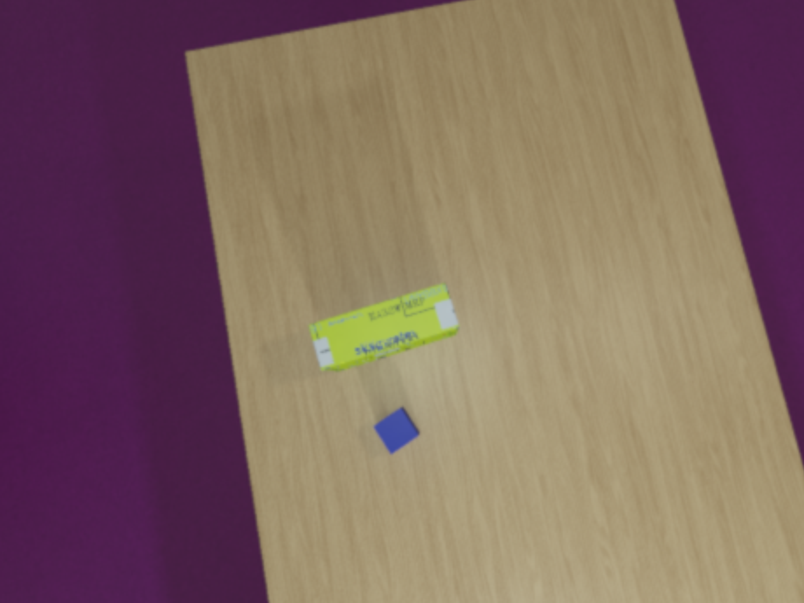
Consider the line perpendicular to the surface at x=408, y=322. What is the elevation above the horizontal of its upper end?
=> about 90 deg
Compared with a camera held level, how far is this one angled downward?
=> about 80 deg
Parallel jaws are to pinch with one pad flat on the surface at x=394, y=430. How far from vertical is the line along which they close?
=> about 0 deg
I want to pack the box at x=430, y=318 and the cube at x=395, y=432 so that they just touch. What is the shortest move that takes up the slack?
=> about 6.9 cm
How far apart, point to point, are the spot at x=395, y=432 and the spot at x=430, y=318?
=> about 15.8 cm
